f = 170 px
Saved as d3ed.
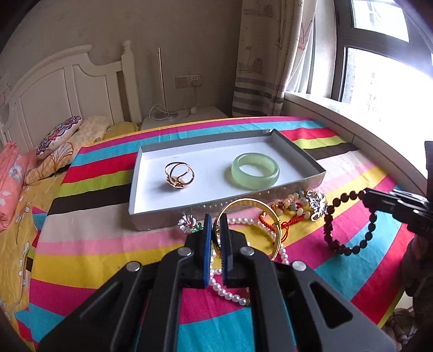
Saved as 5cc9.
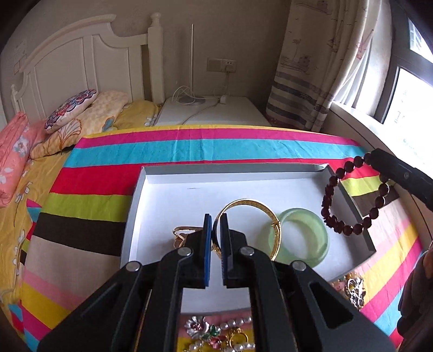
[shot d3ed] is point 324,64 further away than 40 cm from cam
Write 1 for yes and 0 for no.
1
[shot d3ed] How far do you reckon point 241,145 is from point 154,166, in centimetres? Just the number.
17.9
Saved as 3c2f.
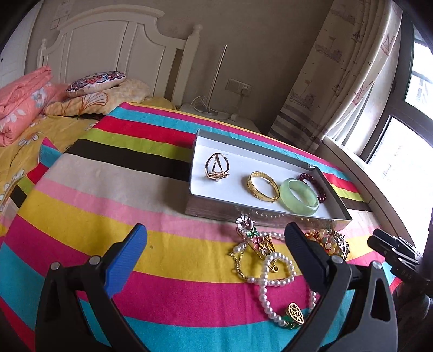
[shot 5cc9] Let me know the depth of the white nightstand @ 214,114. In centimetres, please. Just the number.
74.4
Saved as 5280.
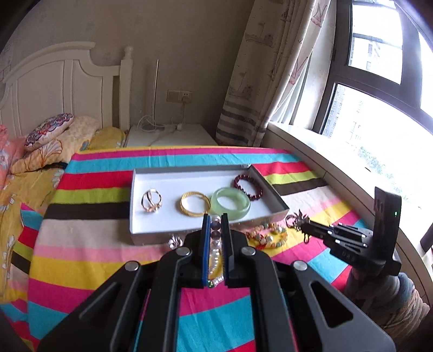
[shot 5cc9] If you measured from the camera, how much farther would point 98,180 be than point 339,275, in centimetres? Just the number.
8.9
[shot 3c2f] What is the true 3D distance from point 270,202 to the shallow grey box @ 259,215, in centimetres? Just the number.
6.4
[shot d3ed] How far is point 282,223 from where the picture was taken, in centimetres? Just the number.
18.6
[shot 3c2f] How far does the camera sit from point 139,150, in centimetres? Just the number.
24.4
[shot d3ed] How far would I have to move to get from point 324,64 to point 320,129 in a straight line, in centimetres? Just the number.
55.0
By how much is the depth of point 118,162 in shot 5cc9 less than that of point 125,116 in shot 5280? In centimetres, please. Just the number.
69.1
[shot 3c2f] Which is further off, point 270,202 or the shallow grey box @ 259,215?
point 270,202
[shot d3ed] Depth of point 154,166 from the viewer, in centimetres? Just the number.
28.6
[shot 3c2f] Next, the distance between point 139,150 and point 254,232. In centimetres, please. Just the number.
20.6
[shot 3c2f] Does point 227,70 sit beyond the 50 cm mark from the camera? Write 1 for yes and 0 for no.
1
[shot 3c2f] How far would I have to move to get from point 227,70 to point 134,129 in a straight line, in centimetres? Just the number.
91.6
